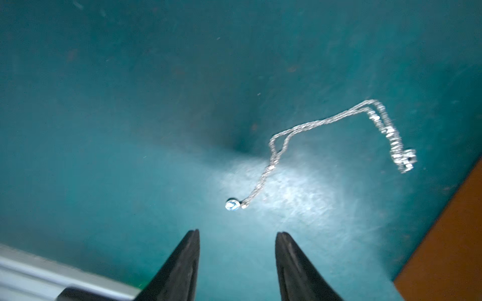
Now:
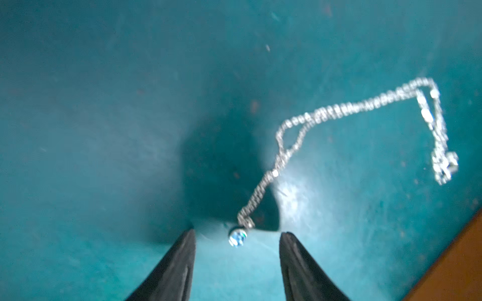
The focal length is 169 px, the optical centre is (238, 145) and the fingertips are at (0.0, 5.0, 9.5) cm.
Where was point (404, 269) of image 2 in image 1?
[392, 245]
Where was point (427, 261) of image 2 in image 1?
[412, 239]
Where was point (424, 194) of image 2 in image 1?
[393, 182]
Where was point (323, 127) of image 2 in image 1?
[301, 136]
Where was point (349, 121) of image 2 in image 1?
[319, 131]
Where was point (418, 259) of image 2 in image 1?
[403, 237]
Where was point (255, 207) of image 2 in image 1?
[258, 192]
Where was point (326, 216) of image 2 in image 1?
[314, 197]
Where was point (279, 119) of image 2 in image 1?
[270, 133]
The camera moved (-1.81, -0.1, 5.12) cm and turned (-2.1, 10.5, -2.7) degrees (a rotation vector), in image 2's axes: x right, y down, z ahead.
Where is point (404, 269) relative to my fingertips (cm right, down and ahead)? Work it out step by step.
Same point in image 1: (392, 245)
Lens distortion: small
With the camera's turn undone = (392, 245) rotated by (2.1, -10.5, 2.7) degrees = (337, 230)
Parallax in x = 337 - 404 = -67 px
Pixels from centre = 337 - 238 = 99 px
Depth = (focal length × move right - pixels from centre × move ahead) / parallax = (169 × (-1.81) - 99 × 5.12) / (-67) = (-305.89 - 506.88) / (-67) = -812.77 / (-67) = 12.1 cm
Right of the camera ≈ 11.9 cm
Down from the camera ≈ 8.3 cm
From the fingertips = (right, down, depth) - fingertips = (11.9, 8.3, 12.1) - (0.0, 5.0, 9.5) = (11.9, 3.3, 2.6) cm
If I closed now, would that point be between the fingertips? no
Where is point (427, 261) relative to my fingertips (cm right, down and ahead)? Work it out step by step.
Same point in image 1: (412, 239)
Lens distortion: small
With the camera's turn undone = (412, 239) rotated by (2.1, -10.5, 2.7) degrees = (352, 225)
Parallax in x = 352 - 427 = -75 px
Pixels from centre = 352 - 238 = 114 px
Depth = (focal length × move right - pixels from centre × move ahead) / parallax = (169 × (-1.81) - 114 × 5.12) / (-75) = (-305.89 - 583.68) / (-75) = -889.57 / (-75) = 11.9 cm
Right of the camera ≈ 13.3 cm
Down from the camera ≈ 7.7 cm
From the fingertips = (right, down, depth) - fingertips = (13.3, 7.7, 11.9) - (0.0, 5.0, 9.5) = (13.3, 2.7, 2.4) cm
If I closed now, would that point be between the fingertips? no
